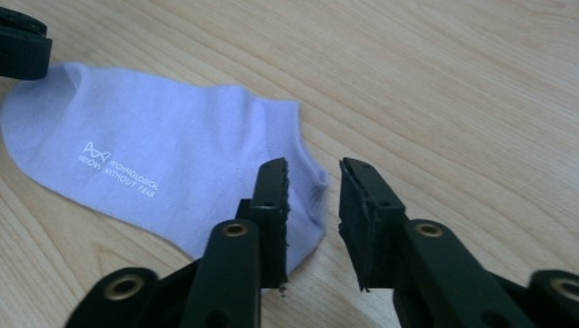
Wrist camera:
What distance separates the point at [79, 219] from the point at [272, 151]? [millimeters]
about 94 mm
What is the true 3D distance from the point at [19, 174] to the point at [314, 125]? [millimeters]
about 151 mm
Tell me if the point at [79, 219] is nearer to the camera than 300 mm.
yep
What distance separates the point at [377, 15] from the point at [343, 261]? [millimeters]
about 159 mm
Depth estimate for the point at [287, 36], please. [millimeters]
about 187 mm
Give me the depth of the point at [272, 151]. [millimeters]
about 142 mm
Which is closer to the camera if you compare the point at [377, 15] and the point at [19, 174]?
the point at [19, 174]
What depth does the camera see the point at [314, 125] at? [millimeters]
about 154 mm
